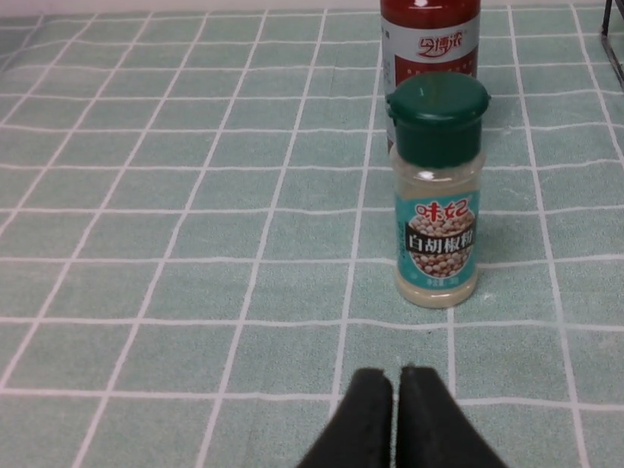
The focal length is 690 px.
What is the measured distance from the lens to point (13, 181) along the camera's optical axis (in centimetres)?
42.6

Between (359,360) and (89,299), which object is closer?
(359,360)

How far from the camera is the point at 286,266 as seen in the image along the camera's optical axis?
0.341m

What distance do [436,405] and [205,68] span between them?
44.6 centimetres

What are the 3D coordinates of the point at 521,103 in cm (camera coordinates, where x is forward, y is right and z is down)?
(42.9, 13.3, -8.3)

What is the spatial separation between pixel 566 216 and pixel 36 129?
33.7cm

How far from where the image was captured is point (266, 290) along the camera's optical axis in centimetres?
33.0

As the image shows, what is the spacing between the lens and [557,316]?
296 mm

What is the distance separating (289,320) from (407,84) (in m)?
0.119

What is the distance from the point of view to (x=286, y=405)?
0.919 feet

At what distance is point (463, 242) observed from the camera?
28.4cm

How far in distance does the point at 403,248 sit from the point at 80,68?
338 mm

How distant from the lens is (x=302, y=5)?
57.5 centimetres

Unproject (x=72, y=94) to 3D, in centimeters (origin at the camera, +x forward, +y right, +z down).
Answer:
(50.1, -16.5, -9.7)

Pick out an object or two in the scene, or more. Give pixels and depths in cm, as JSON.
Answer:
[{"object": "shaker", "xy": [436, 193], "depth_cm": 26.7}, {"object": "red bottle", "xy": [430, 33], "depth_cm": 33.1}]

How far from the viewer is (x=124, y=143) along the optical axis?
0.445 meters

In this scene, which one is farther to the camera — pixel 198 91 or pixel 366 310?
pixel 198 91

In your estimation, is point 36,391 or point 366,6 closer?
point 36,391
